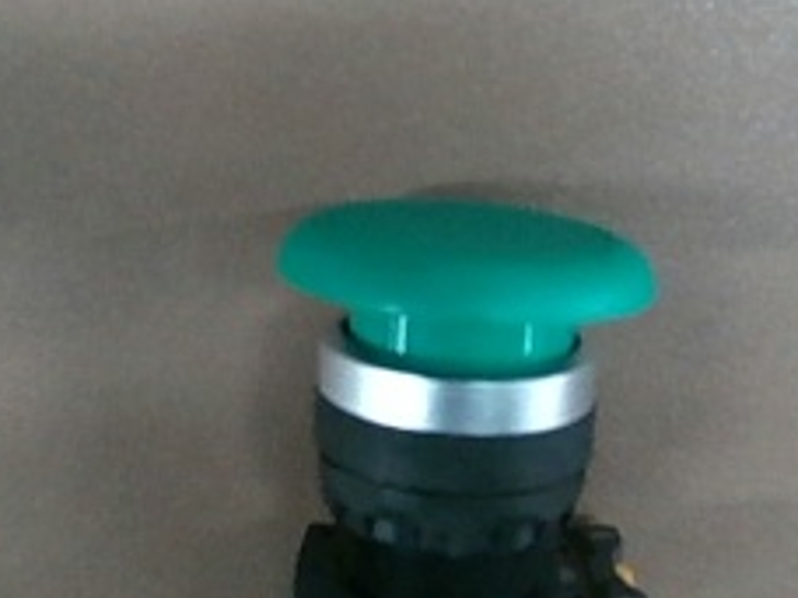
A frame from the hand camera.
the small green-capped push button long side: 3.5 cm
